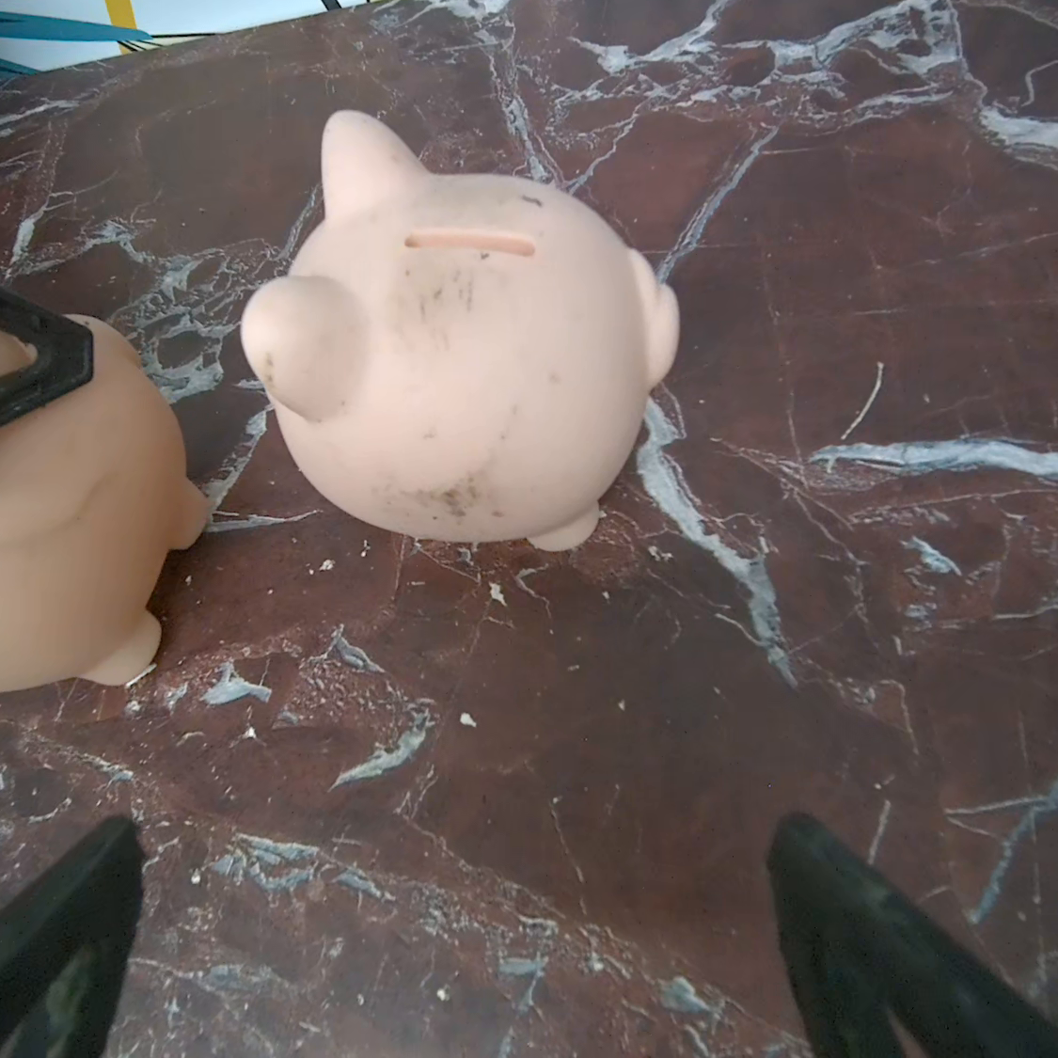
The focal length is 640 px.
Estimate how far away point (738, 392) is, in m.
0.237
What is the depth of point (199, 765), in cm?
21.7
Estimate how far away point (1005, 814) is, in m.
0.168
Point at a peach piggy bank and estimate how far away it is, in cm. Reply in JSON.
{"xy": [463, 335], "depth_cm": 15.1}
